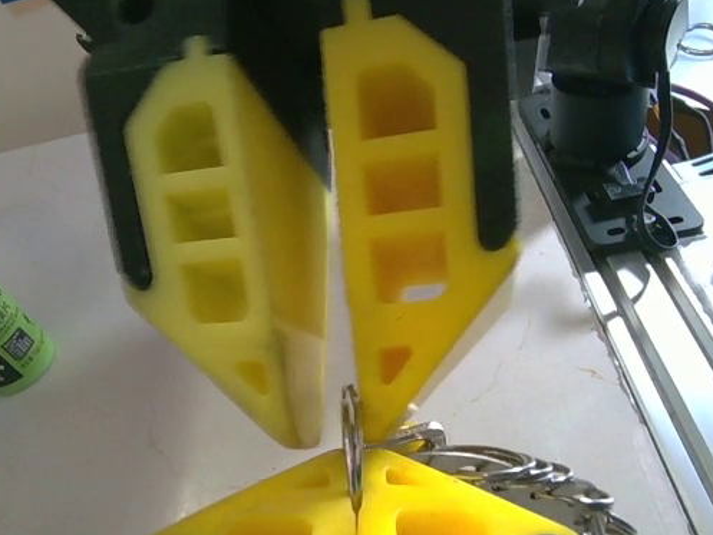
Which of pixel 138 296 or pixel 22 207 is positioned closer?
pixel 138 296

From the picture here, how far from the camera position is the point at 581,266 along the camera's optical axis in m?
0.35

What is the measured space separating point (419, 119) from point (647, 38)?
0.933 ft

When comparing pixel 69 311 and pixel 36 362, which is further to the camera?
pixel 69 311

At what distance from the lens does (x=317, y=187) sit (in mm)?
123

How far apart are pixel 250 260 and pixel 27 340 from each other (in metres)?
0.35

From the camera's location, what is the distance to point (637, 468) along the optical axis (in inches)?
10.18

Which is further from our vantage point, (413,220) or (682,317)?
(682,317)

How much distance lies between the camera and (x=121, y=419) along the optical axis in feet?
1.12

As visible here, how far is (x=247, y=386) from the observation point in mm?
88

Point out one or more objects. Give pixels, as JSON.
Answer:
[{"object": "keyring", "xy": [522, 476]}]

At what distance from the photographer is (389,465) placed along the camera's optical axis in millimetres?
84

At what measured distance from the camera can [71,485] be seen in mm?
316

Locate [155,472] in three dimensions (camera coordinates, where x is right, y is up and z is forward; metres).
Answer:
(-0.112, -0.114, 0.311)

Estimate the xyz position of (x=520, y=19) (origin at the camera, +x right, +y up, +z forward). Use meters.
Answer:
(0.033, 0.050, 0.113)

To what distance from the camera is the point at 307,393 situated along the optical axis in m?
0.10

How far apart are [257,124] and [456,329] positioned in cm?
4.5
